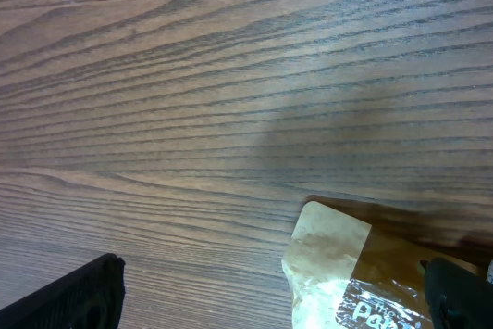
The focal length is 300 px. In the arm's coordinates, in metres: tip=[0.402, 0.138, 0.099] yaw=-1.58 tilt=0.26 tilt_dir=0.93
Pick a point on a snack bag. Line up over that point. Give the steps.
Snack bag: at (352, 267)
Where the gripper would land: (316, 172)
Error right in the image ≈ 0.025 m
Error up in the image ≈ -0.047 m
Image right, in the arm's axes = (cos(yaw), sin(yaw)) = (cos(-1.58), sin(-1.58)) = (-0.009, -1.000)
Image up, in the arm's axes = (-sin(yaw), cos(yaw)) = (1.000, -0.009)
Move = error right × image right + error up × image up = 0.025 × (-0.009, -1.000) + (-0.047) × (1.000, -0.009) = (-0.047, -0.025) m
Target = tip + move = (0.402, 0.138) + (-0.047, -0.025) = (0.355, 0.113) m
Distance to move = √((-0.047)² + (-0.025)²) = 0.053 m
Lined up before the move (within 0.02 m)? 0.053 ≥ 0.02, so no
